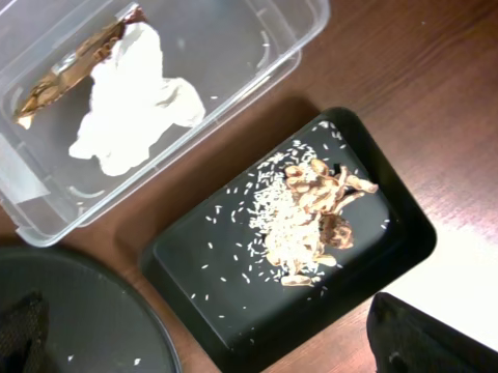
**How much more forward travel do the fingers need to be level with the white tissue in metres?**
around 0.264 meters

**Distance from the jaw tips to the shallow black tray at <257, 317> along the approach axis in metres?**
around 0.221 meters

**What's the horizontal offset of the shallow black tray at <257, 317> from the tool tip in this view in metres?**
right: 0.059 meters

